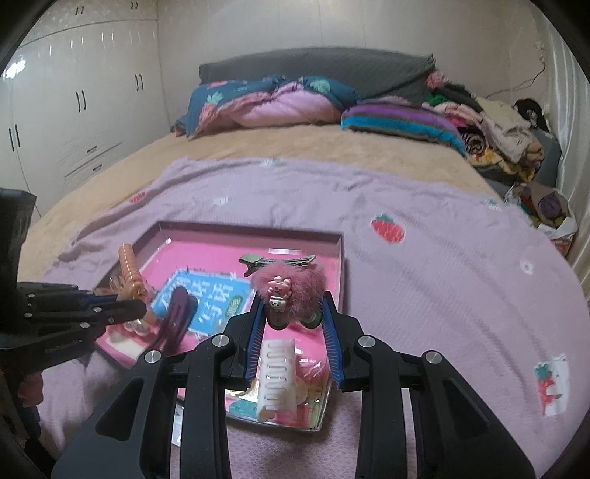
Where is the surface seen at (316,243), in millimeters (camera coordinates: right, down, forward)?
(30, 2, 297)

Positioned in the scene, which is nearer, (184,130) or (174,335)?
(174,335)

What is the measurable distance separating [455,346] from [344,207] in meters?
0.288

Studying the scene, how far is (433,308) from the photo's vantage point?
211 millimetres

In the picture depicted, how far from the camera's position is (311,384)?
0.554 ft

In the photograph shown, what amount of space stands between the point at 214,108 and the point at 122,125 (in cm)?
162.4

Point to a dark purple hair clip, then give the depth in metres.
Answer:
(177, 313), 0.218 metres

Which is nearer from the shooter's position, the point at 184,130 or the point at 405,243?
the point at 405,243

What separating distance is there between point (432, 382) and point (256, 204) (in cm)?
39.2

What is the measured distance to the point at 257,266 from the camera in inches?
5.12

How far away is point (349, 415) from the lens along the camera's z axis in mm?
142

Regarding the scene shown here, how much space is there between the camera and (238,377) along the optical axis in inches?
2.46

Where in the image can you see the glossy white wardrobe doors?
(73, 91)

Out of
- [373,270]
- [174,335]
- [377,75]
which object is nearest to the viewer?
[174,335]

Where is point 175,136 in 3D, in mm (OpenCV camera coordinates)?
(-858, -769, 1358)

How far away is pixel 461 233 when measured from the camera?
0.311m

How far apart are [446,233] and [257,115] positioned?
3.574 ft

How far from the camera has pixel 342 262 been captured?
0.808ft

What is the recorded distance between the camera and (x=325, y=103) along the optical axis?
3.340 feet
